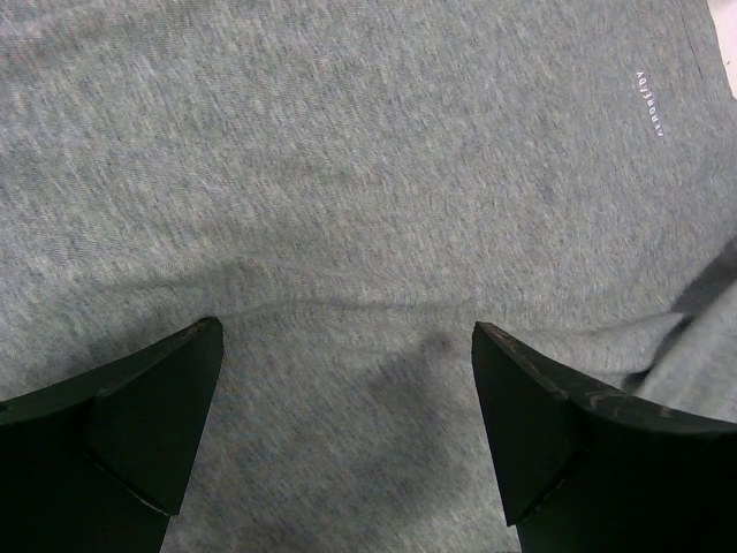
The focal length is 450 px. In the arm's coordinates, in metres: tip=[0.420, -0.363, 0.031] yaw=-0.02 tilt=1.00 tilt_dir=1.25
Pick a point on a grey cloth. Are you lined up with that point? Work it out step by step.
Grey cloth: pixel (351, 179)
Where the gripper would land if it went straight down: (326, 328)
Error right in the image: about 0.009 m
Error up in the image: about 0.055 m
Image right, in the arm's axes = (cos(yaw), sin(yaw)) = (cos(-0.02), sin(-0.02)) = (1.000, -0.020)
Image up, in the arm's axes = (-sin(yaw), cos(yaw)) = (0.020, 1.000)
Move = error right * image right + error up * image up = 0.009 * (1.000, -0.020) + 0.055 * (0.020, 1.000) = (0.010, 0.055) m
New position = tip + move = (0.420, -0.363) + (0.010, 0.055) = (0.430, -0.308) m
Length of the move = sqrt(0.010^2 + 0.055^2) = 0.056 m
Lined up (within 0.02 m)? 0.056 >= 0.02, so no
